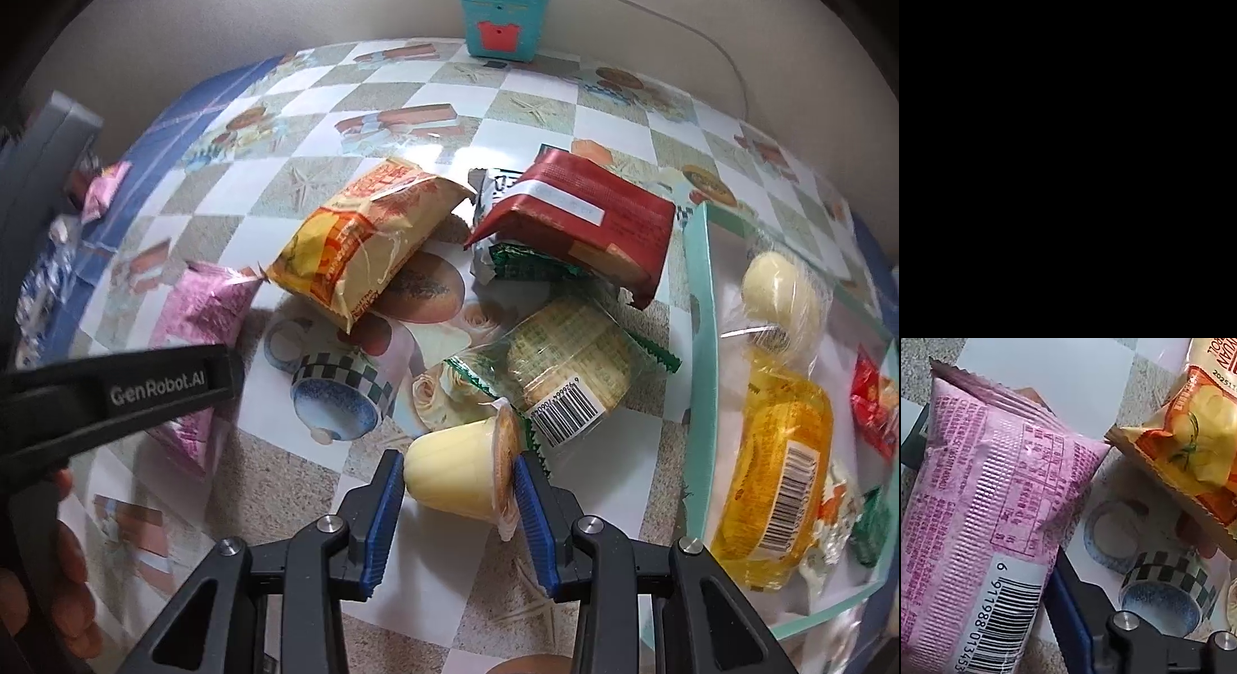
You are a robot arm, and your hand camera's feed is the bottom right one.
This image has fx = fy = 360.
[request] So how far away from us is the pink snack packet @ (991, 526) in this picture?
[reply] approximately 90 mm
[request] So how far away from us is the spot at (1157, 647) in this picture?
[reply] approximately 78 mm
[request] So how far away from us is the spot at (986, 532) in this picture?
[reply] approximately 89 mm
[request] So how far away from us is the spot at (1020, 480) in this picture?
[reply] approximately 93 mm
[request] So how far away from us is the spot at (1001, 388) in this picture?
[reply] approximately 105 mm
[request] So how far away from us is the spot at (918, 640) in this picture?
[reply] approximately 86 mm
